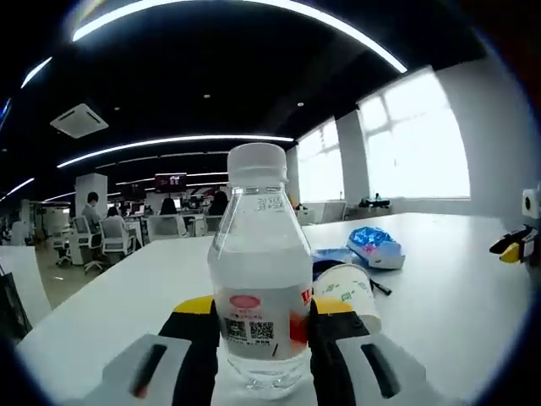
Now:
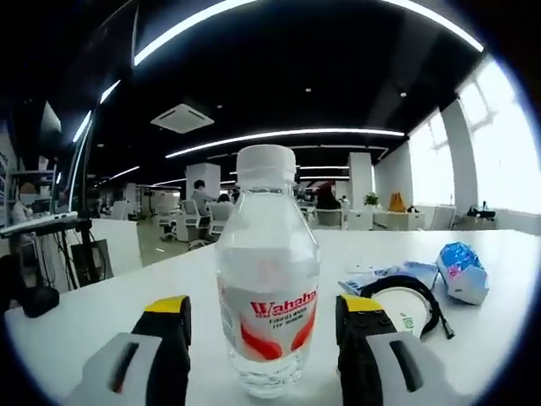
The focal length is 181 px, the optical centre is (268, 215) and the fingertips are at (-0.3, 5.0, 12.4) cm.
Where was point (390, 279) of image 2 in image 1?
[321, 263]
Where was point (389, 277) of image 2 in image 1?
[316, 262]
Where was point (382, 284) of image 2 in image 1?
[321, 266]
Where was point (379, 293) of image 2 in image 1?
[326, 272]
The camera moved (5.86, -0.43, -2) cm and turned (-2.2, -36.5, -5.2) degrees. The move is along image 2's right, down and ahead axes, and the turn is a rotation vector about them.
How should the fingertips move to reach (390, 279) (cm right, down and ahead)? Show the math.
Same point in image 1: (321, 263)
Lens distortion: too large to triangulate
Depth by eye: about 22.0 cm
Right of the camera: about 18.8 cm
Down from the camera: about 9.8 cm
From the fingertips = (right, down, depth) - fingertips = (18.8, 9.8, 22.0) - (-0.3, 5.0, 12.4) = (19.1, 4.8, 9.6) cm
Between the fingers? no
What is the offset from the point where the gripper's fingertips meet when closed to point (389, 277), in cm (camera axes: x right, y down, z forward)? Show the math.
Same point in image 1: (316, 262)
Lens distortion: too large to triangulate
Depth by eye: about 22.4 cm
Right of the camera: about 18.9 cm
Down from the camera: about 9.5 cm
From the fingertips = (right, down, depth) - fingertips = (18.9, 9.5, 22.4) - (-0.3, 5.0, 12.4) = (19.2, 4.5, 10.0) cm
Between the fingers? no
